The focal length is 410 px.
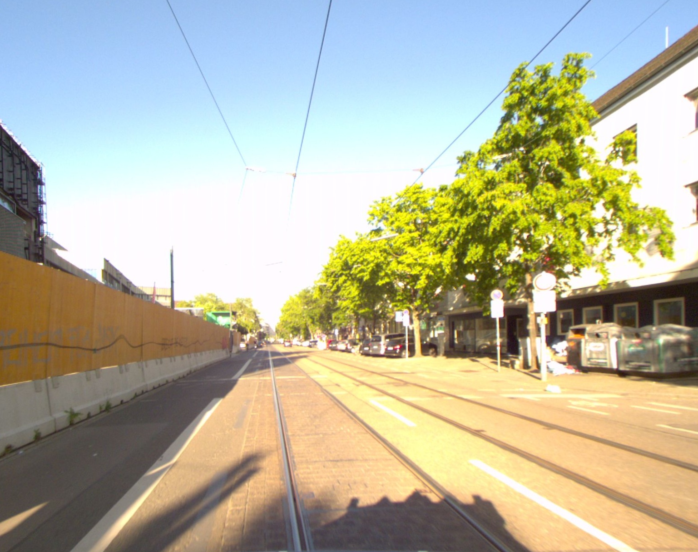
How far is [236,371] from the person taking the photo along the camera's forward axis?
21.2 meters

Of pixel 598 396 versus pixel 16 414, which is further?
pixel 598 396

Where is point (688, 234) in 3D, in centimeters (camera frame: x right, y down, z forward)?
(1183, -123, 1742)

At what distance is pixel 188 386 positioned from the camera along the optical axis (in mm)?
14458

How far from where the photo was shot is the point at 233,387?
1403 centimetres

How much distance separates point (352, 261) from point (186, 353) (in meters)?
12.4

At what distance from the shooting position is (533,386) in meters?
14.2

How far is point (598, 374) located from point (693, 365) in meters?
2.70

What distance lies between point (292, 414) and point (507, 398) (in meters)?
5.63

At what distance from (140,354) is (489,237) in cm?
1342

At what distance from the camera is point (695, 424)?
25.8 ft

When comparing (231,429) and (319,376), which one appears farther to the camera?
(319,376)

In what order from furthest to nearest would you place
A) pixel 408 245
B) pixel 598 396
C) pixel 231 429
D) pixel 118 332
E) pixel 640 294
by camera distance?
pixel 408 245 → pixel 640 294 → pixel 598 396 → pixel 118 332 → pixel 231 429

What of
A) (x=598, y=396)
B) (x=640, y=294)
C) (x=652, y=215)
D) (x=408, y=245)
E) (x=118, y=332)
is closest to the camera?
(x=118, y=332)

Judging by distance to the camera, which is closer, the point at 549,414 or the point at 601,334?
the point at 549,414

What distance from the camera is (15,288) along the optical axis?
5802 mm

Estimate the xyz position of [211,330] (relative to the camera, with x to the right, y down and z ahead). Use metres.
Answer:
(-9.91, 3.81, 28.04)

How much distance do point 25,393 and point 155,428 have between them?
2.41 metres

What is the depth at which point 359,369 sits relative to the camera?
67.1 feet

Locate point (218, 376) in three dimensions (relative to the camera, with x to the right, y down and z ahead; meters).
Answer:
(-6.24, 4.69, 18.29)

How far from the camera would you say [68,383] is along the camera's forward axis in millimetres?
7282

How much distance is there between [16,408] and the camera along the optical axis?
5583mm

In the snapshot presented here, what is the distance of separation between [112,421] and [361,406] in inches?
226
